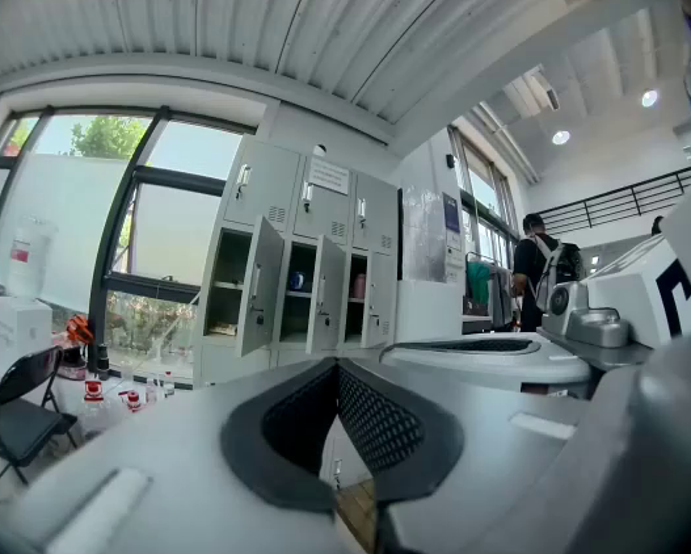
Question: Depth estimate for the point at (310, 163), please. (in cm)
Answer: 88.6cm

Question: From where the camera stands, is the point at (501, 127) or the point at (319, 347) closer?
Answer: The point at (319, 347)

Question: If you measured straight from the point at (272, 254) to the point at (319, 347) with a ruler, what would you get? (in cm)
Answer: 38.0cm

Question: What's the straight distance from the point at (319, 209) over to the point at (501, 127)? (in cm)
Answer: 549.2cm

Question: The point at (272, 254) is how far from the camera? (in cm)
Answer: 68.4cm

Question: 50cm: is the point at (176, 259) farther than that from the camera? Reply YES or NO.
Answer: YES

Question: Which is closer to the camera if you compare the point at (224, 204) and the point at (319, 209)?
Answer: The point at (224, 204)

